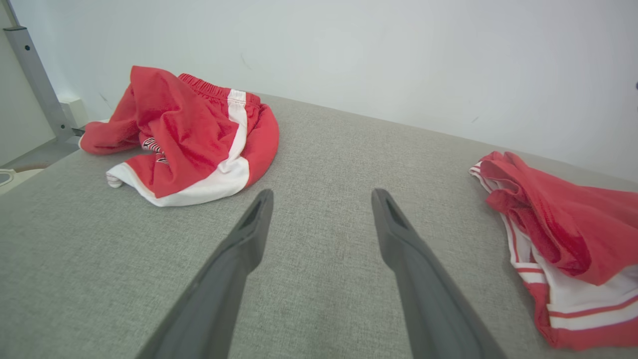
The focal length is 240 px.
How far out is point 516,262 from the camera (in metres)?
0.201

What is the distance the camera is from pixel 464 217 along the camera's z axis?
0.239 metres

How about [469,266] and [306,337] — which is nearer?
[306,337]

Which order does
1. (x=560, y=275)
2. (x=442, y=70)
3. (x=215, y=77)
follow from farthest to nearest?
(x=215, y=77) > (x=442, y=70) > (x=560, y=275)

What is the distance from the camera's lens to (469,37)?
1.603 feet

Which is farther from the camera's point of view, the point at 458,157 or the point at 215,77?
the point at 215,77

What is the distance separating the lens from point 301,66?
1.875 ft

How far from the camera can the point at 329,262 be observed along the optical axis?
18.7 centimetres

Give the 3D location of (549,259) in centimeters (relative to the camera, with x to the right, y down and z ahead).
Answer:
(18.1, 5.5, 18.2)

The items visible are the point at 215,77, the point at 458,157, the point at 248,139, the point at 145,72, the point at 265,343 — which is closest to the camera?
the point at 265,343

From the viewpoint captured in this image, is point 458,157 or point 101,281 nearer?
point 101,281

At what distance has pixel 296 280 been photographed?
17.4cm

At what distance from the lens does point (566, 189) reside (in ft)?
0.822

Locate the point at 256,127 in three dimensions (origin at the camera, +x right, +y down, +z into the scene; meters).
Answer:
(-0.079, -0.077, 0.292)

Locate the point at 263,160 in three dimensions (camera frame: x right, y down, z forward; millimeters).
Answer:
(-59, -31, 244)

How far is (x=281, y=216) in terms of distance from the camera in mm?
212

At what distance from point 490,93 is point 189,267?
2.202ft

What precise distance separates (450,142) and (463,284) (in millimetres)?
277

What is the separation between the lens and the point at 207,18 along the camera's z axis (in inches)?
21.42

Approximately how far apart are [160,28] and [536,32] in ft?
2.790

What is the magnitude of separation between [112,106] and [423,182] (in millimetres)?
911

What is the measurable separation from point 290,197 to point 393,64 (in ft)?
1.544

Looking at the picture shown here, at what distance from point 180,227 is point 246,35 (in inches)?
21.17
